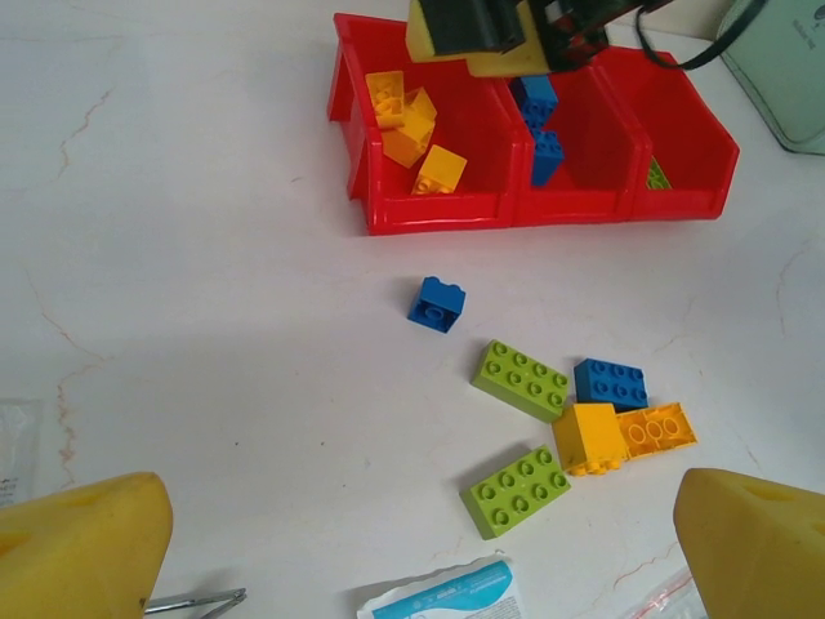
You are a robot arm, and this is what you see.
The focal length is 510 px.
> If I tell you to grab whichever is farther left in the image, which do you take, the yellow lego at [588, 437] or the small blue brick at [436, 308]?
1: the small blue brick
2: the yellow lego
1
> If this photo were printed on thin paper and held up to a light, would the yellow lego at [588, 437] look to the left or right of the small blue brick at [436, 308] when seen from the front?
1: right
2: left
1
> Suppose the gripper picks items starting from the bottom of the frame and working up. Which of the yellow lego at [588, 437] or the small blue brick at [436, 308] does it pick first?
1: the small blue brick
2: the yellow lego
2
